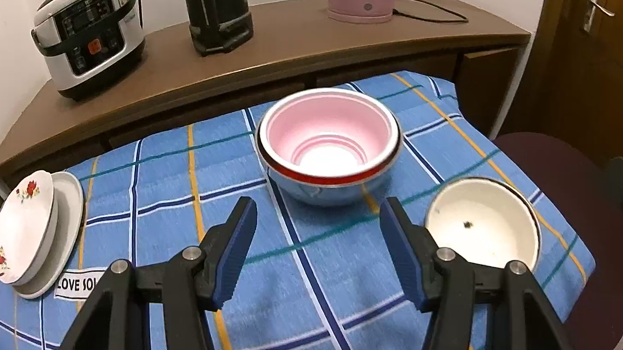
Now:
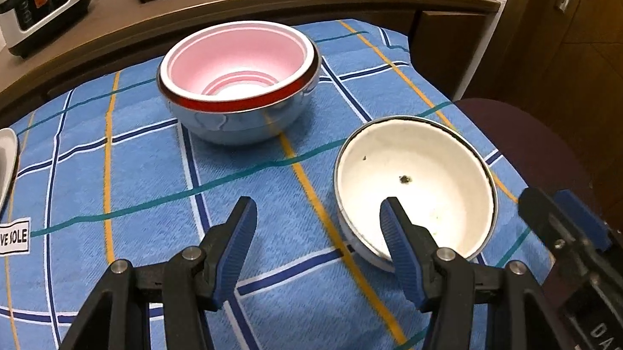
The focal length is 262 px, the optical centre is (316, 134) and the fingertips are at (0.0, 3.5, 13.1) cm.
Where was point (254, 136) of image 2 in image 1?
[349, 200]
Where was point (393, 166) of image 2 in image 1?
[459, 215]
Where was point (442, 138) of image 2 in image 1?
[498, 190]
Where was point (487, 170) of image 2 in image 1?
[531, 209]
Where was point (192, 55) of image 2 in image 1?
[281, 121]
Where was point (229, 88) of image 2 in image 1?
[314, 150]
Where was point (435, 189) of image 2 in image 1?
[492, 231]
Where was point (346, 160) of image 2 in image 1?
[431, 218]
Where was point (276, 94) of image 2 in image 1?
[375, 168]
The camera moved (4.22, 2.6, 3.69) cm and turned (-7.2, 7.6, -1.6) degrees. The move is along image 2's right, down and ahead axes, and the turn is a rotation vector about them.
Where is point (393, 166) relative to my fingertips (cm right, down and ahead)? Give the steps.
Same point in image 1: (459, 215)
Lens distortion: too large to triangulate
Depth by eye: about 19.7 cm
Right of the camera: about 6.0 cm
Down from the camera: about 2.5 cm
Offset = (right, down, depth) - fingertips = (6.0, 2.5, 19.7) - (0.0, 3.5, 13.1) = (6.0, -1.0, 6.6) cm
Would closing now pinch that exact spot? no
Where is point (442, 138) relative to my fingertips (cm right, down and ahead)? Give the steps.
Same point in image 1: (498, 190)
Lens distortion: too large to triangulate
Depth by eye: about 17.2 cm
Right of the camera: about 9.0 cm
Down from the camera: about 0.3 cm
Offset = (right, down, depth) - fingertips = (9.0, 0.3, 17.2) - (0.0, 3.5, 13.1) = (9.0, -3.2, 4.1) cm
Would closing now pinch that exact spot? no
